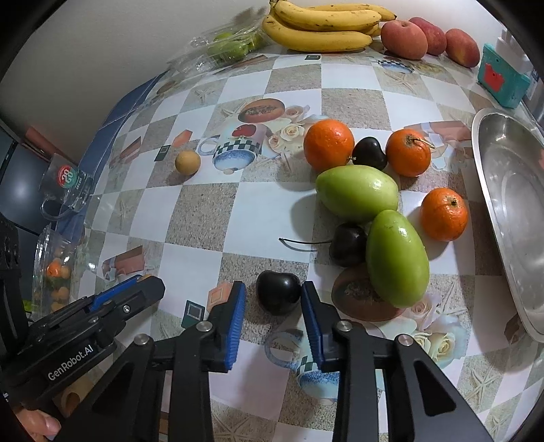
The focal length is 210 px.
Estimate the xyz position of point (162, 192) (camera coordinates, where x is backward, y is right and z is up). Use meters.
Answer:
(-0.207, -0.121, 0.046)

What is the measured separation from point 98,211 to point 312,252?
33.0 cm

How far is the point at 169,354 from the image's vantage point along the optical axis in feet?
0.21

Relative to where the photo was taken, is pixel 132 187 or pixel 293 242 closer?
pixel 293 242

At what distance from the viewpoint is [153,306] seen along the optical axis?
0.549ft

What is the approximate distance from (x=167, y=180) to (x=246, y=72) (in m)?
0.20

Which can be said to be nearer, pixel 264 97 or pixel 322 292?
pixel 322 292

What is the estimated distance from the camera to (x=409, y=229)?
0.09 meters

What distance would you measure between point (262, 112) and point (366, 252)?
18.0cm

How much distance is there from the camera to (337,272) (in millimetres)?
134

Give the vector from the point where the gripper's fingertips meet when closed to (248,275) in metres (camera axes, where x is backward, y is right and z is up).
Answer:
(-0.022, -0.018, 0.006)

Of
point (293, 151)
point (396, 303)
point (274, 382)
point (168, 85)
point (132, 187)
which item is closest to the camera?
point (396, 303)

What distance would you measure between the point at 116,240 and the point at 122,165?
136 mm

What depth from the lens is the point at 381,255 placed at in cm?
9.6

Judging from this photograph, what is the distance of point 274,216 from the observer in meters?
0.16

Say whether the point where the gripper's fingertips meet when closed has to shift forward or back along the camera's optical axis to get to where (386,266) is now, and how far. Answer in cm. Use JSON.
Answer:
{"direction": "back", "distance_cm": 3.5}

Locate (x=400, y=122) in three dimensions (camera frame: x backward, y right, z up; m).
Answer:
(-0.150, 0.123, 0.106)

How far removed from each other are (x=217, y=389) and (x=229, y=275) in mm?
97

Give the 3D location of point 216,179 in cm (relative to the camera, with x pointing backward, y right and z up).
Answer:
(-18.8, -5.2, 5.1)

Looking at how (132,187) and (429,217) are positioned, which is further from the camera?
(132,187)

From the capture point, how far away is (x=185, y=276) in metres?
0.17

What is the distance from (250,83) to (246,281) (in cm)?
24.5

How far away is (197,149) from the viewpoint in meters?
0.21

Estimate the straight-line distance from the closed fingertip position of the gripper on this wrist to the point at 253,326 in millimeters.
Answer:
33

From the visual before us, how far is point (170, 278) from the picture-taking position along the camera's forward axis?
0.17 metres

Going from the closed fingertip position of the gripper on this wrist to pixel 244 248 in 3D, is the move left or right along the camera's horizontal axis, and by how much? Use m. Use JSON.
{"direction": "left", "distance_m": 0.021}

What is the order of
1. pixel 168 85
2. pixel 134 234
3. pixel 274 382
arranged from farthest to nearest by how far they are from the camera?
pixel 168 85, pixel 134 234, pixel 274 382
